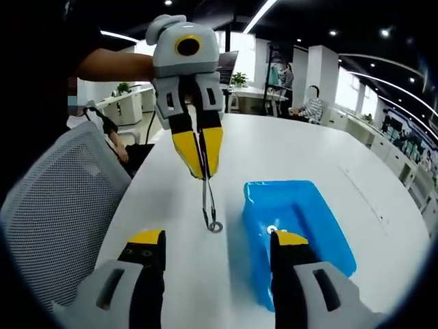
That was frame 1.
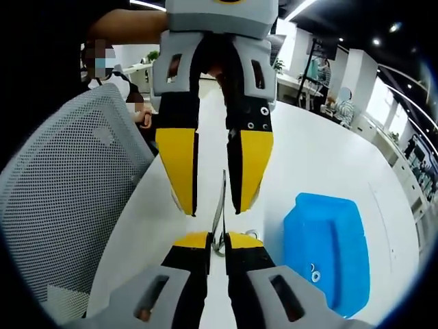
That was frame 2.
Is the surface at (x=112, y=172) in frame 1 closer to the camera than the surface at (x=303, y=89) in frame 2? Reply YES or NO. YES
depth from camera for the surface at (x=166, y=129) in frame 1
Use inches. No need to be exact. about 6 in
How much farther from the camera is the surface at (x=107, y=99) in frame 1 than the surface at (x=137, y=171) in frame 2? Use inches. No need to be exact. 80 in
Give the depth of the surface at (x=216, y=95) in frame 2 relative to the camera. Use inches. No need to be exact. about 21 in
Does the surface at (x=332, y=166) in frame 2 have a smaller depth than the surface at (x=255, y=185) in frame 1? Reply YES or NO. NO
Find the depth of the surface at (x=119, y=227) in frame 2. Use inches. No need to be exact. about 6 in
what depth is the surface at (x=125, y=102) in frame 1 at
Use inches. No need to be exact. about 98 in
